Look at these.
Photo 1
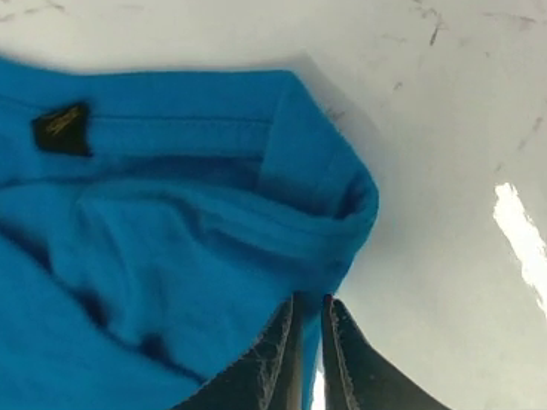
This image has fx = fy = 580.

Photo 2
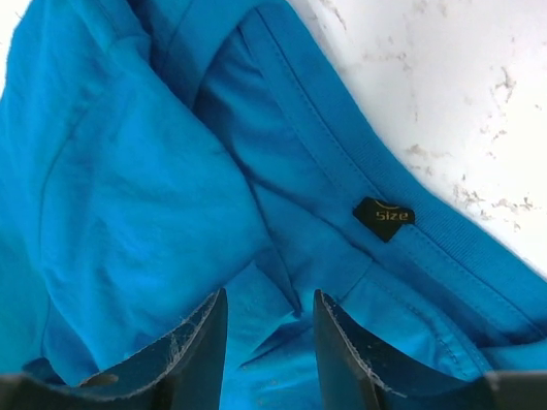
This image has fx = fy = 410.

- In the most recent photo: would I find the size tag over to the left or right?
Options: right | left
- right
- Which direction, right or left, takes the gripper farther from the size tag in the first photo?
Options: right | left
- right
